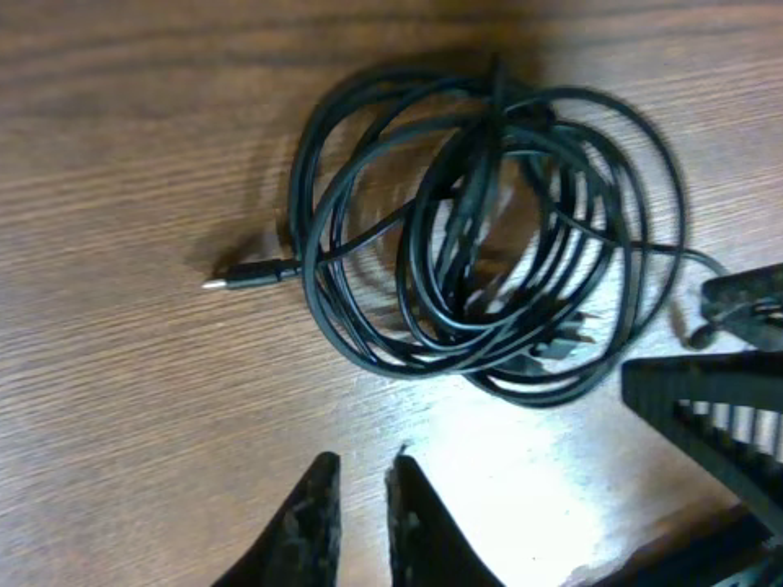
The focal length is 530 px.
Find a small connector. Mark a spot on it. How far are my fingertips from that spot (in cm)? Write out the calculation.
Where the fingertips would meet: at (372, 481), depth: about 9.5 cm
Small connector: at (258, 274), depth: about 16.2 cm
Forward = object depth - fingertip depth = 16.2 - 9.5 = 6.7 cm
Right of the fingertips: about -3.5 cm
Down from the fingertips: about -4.0 cm
Distance = sqrt(forward^2 + right^2 + down^2) = sqrt(6.7^2 + (-3.5)^2 + (-4.0)^2) = 8.6 cm
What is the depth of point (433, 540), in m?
0.064
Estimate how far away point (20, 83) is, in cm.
12.5
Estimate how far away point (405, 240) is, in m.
0.171
